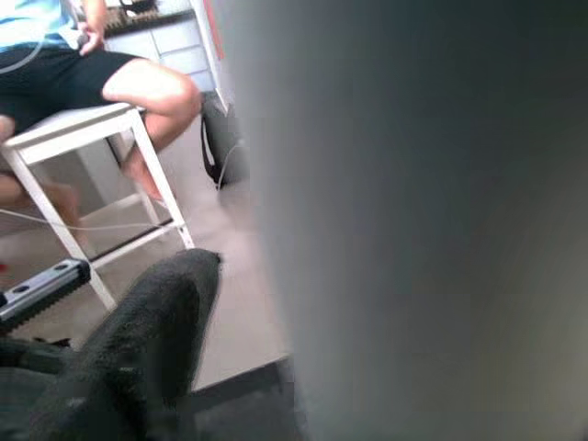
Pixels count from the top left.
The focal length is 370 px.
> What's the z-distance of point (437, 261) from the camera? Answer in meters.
Around 0.069 m.
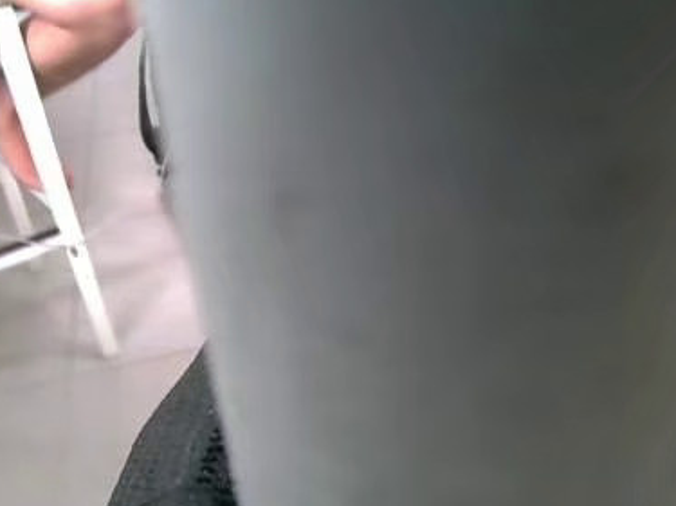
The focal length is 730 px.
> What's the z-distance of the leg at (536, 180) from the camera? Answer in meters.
Around 0.044 m.
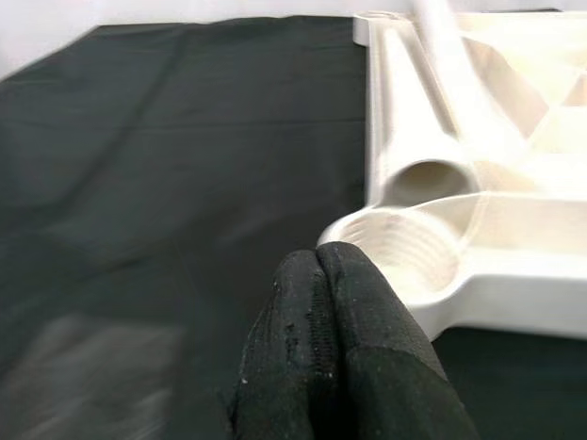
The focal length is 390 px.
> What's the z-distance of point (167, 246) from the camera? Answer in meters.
Around 0.242 m.
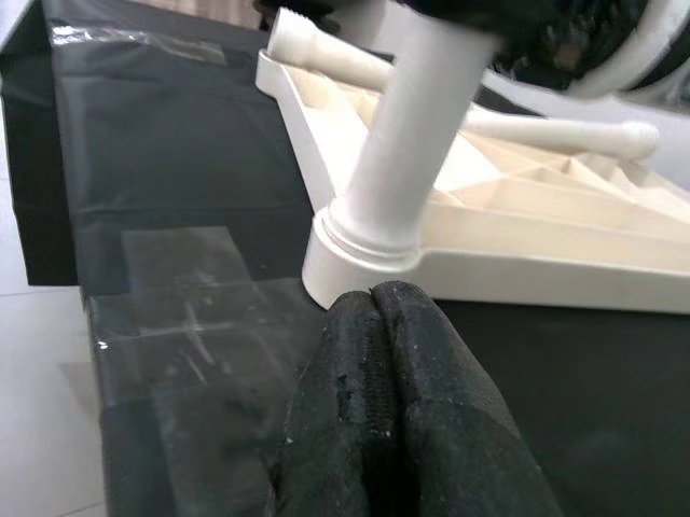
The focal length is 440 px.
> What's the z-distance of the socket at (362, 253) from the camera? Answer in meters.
Around 0.173 m.
